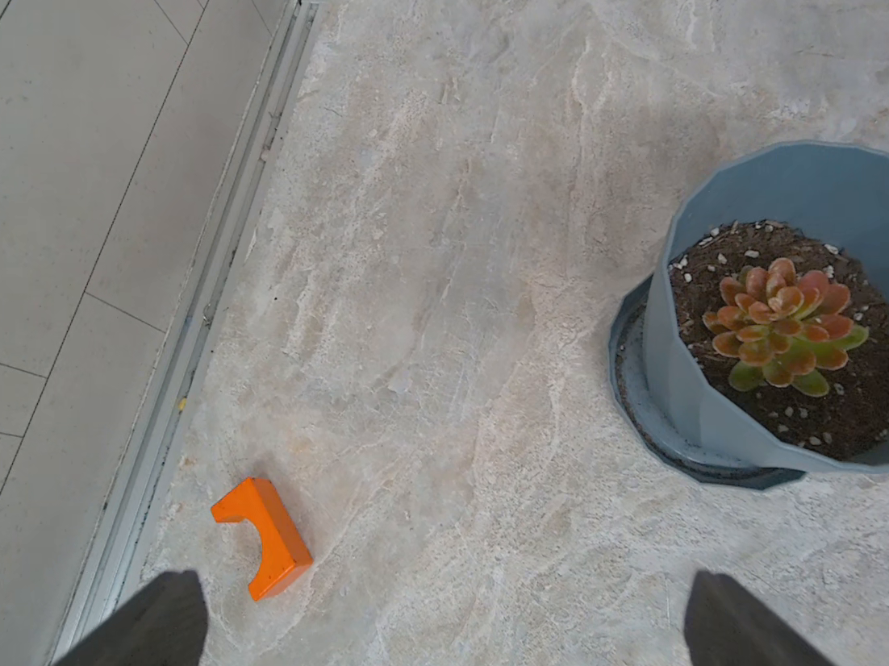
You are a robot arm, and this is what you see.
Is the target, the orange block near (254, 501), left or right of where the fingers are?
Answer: left
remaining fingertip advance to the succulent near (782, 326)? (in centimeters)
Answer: 15
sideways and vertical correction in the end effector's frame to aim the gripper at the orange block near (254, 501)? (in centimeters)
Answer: 11 left, 16 down
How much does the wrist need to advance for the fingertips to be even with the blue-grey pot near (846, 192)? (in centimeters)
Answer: 19
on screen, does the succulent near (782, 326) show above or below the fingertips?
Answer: above
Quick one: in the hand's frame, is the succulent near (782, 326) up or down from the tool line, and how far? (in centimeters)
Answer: 4 down
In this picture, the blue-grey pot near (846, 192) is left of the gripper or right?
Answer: right
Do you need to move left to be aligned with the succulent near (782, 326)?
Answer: no
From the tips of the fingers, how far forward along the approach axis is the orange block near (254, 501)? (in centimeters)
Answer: 17
